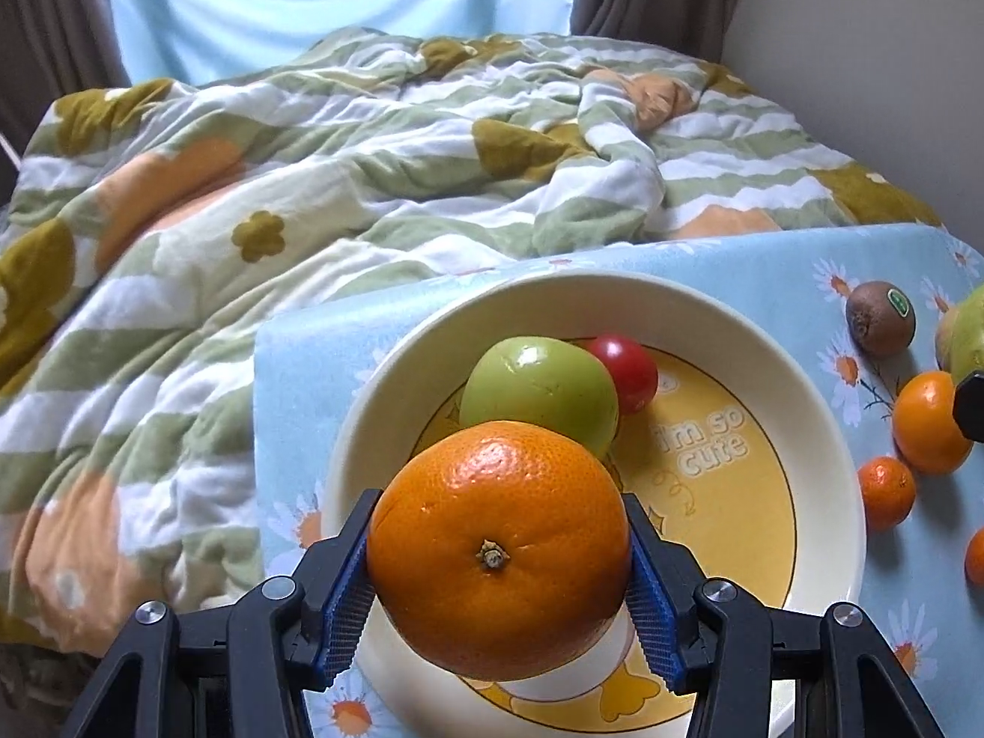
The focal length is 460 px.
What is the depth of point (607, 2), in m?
0.956
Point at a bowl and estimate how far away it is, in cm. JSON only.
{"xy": [835, 449], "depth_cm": 15.2}
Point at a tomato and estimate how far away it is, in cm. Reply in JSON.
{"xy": [625, 372], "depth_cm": 17.1}
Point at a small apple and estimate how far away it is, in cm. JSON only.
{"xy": [543, 397], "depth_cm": 13.6}
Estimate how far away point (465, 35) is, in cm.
107.6
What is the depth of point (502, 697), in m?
0.129
